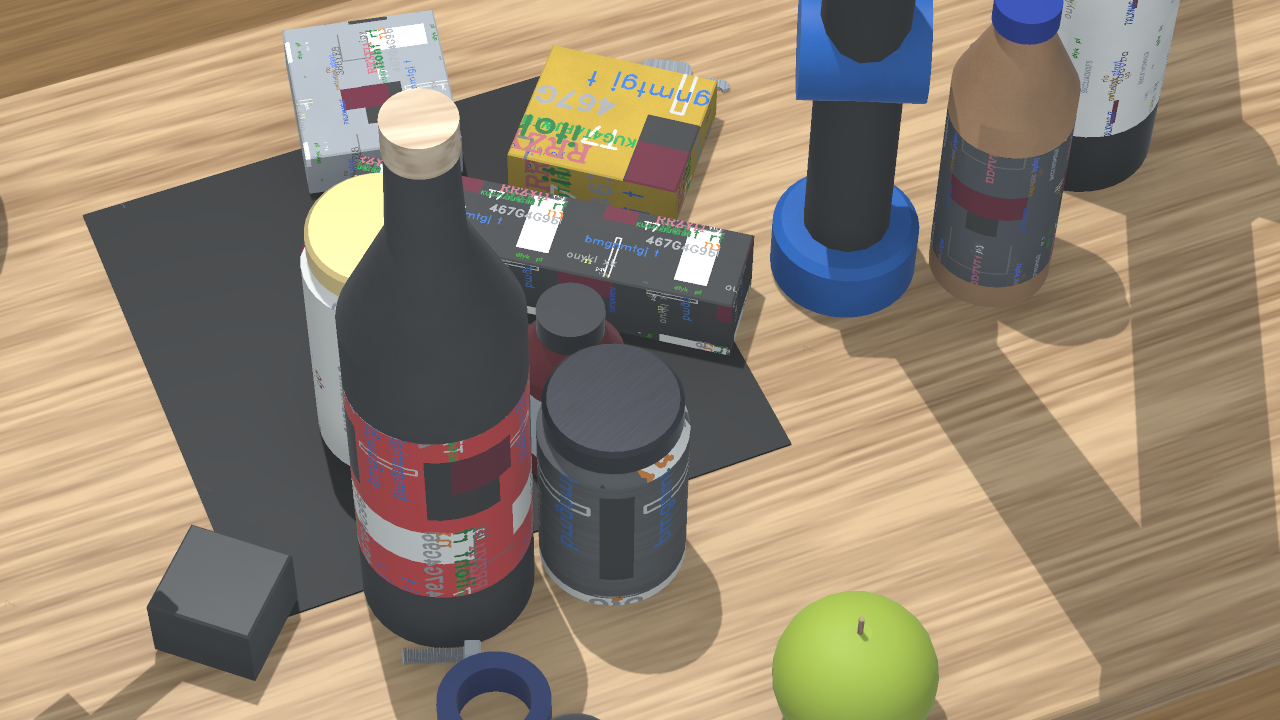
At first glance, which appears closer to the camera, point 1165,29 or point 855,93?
point 855,93

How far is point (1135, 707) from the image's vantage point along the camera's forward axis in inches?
55.02

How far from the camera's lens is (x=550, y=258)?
1.475 meters

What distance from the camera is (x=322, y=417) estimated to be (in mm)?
1433

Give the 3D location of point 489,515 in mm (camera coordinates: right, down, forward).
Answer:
(-62, 64, 1321)

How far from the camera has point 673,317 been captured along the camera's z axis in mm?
1476

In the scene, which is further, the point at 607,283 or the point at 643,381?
the point at 607,283

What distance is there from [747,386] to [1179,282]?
0.216m

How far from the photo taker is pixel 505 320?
49.12 inches

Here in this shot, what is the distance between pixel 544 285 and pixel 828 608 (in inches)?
9.34

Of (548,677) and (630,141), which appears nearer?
(548,677)

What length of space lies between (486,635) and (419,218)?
10.23 inches

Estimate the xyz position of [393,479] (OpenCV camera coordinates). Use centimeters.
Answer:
(-10.0, 4.8, 129.6)

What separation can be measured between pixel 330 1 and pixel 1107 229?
140.8 centimetres

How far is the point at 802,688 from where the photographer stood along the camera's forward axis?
132.1 centimetres

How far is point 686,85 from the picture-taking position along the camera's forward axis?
1557 millimetres

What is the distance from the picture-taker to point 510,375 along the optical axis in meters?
1.262
